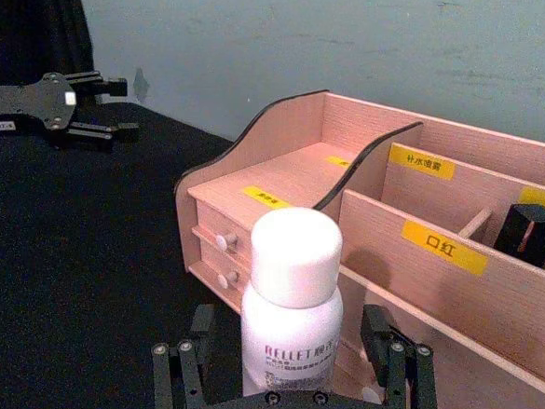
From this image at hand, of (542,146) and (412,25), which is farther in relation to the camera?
(412,25)

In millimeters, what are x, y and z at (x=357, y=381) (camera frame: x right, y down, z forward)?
(54, 114, 235)

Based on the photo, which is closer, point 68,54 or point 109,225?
point 109,225

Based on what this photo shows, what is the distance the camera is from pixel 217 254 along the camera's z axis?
1.032 ft

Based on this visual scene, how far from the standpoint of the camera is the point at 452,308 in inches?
8.88

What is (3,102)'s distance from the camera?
0.315m

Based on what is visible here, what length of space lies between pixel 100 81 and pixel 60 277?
19.9 centimetres

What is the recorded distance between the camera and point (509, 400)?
15.5 cm

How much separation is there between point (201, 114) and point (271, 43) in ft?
0.735

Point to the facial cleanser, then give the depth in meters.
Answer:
(292, 283), 0.133 meters

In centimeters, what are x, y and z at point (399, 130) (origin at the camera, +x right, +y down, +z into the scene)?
(10.1, -5.9, 29.1)

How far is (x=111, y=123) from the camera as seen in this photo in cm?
70.6

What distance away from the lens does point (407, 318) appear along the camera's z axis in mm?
180

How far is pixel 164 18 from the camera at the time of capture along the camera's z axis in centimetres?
65.3

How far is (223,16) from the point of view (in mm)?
551

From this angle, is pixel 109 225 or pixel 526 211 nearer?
pixel 526 211

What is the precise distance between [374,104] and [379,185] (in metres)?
0.093

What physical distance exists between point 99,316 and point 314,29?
39.6 cm
